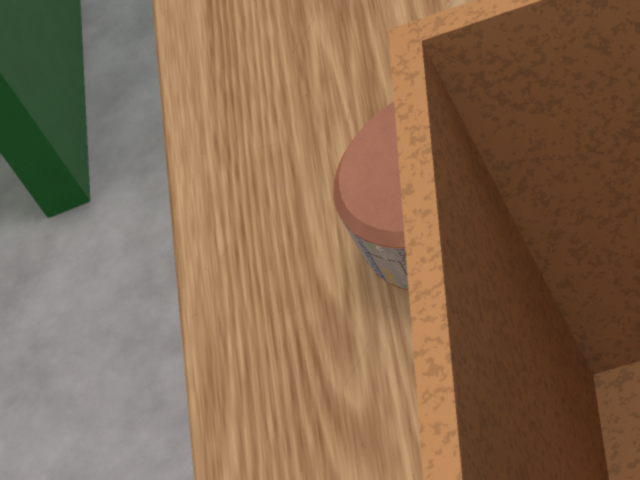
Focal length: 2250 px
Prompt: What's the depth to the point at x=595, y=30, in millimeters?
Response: ~674 millimetres

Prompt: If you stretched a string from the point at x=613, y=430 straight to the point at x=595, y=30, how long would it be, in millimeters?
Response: ~158 millimetres

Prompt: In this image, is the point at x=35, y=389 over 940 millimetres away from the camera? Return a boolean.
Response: true

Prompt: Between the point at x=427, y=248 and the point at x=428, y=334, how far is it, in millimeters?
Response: ~31 millimetres

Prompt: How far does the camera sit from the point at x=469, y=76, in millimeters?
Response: ~686 millimetres

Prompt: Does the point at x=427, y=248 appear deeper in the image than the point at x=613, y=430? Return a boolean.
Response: false

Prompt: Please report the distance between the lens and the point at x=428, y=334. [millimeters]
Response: ~595 millimetres

